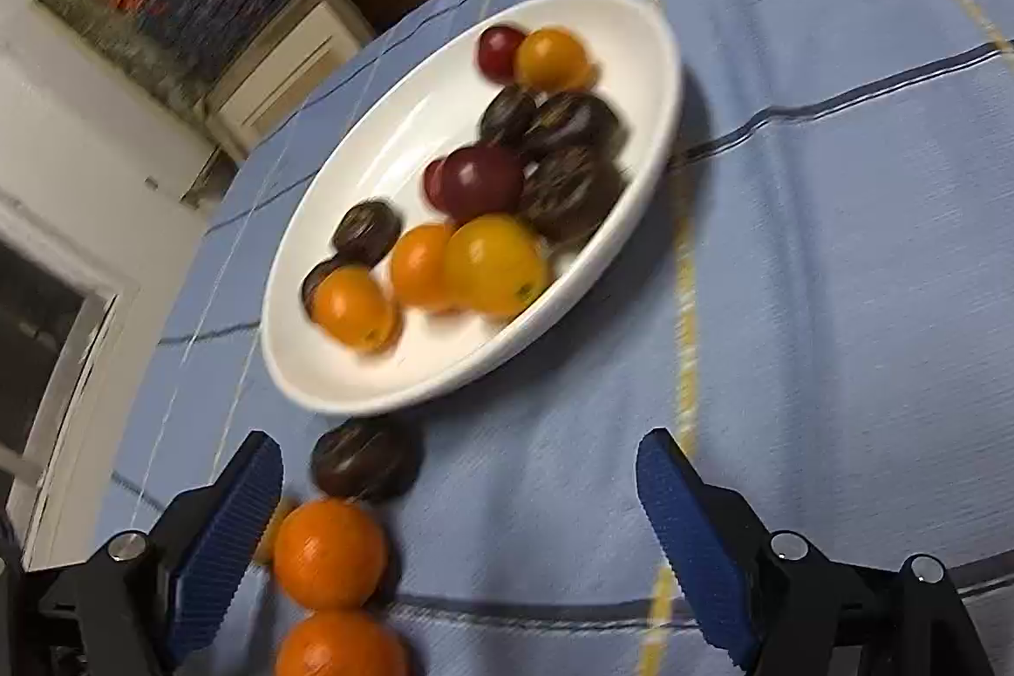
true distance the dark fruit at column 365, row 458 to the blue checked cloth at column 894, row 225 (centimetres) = 19.7
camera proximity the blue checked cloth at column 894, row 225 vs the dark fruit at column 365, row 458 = blue checked cloth
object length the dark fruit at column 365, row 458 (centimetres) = 4.6
